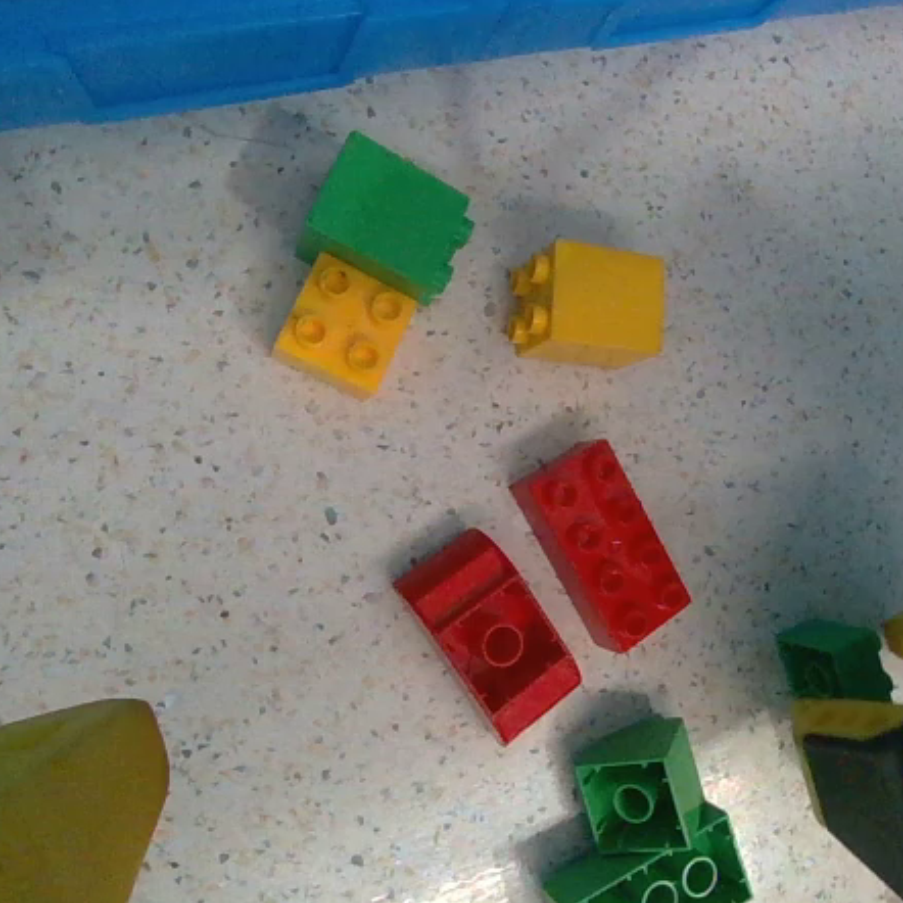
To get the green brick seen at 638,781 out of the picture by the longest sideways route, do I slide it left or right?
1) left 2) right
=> 1)
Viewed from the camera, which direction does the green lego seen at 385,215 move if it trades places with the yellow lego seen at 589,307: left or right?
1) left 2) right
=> 2)
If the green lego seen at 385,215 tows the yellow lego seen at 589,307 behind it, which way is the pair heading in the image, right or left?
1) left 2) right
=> 1)
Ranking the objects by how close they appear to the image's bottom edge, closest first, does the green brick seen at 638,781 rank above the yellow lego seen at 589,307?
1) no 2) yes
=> 2)
